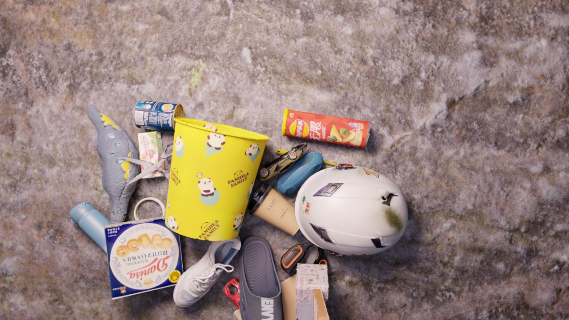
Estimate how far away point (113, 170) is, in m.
1.029
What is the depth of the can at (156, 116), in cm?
107.1
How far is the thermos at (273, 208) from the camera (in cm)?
104.0
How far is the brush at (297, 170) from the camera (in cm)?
103.1
